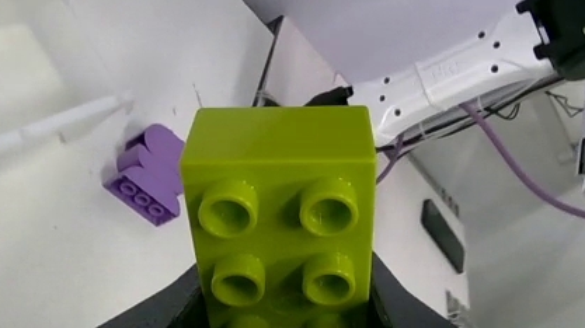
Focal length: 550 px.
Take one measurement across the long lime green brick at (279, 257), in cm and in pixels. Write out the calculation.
Real span ≈ 3.2 cm
Opposite edges: (197, 257), (371, 257)
Apparent span = 371 - 197 = 174 px
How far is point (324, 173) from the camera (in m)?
0.09
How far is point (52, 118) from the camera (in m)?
0.37
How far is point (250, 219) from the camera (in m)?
0.09
